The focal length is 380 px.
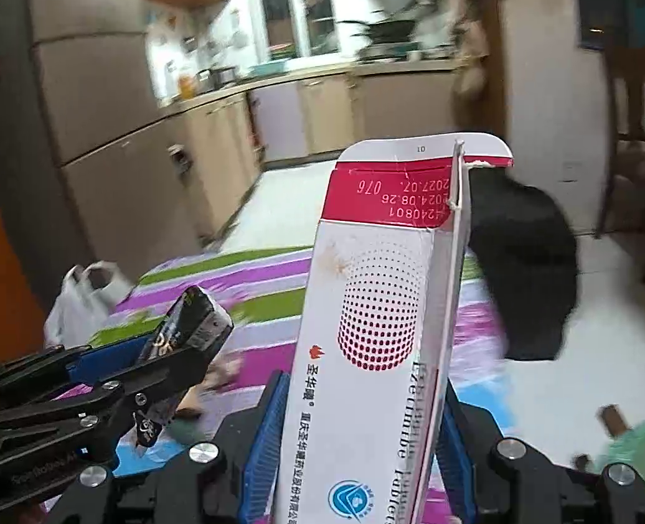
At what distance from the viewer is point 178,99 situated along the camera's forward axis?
2.54m

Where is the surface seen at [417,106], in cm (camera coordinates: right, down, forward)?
(40.7, -69.9, 157.1)

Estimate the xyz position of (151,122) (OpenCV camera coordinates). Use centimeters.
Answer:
(-62.4, -50.7, 122.4)

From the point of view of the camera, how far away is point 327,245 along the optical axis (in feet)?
0.36

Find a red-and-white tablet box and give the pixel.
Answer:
(374,368)

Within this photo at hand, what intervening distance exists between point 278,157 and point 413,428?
3.31 meters

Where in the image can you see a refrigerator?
(63,32)

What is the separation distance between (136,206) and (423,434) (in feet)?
4.11

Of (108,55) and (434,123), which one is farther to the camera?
(434,123)

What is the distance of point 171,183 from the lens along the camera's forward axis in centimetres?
137.1

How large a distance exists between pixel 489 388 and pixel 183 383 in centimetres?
28.4

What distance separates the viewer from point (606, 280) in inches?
46.76

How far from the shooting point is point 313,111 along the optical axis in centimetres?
301.1

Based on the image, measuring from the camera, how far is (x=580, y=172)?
137.1 cm

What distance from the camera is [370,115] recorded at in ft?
5.29

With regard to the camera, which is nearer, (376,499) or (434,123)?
(376,499)

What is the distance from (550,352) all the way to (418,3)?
2.05 metres

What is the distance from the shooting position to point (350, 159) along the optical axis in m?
0.12

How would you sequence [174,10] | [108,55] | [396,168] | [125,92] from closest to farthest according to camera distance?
[396,168], [108,55], [125,92], [174,10]
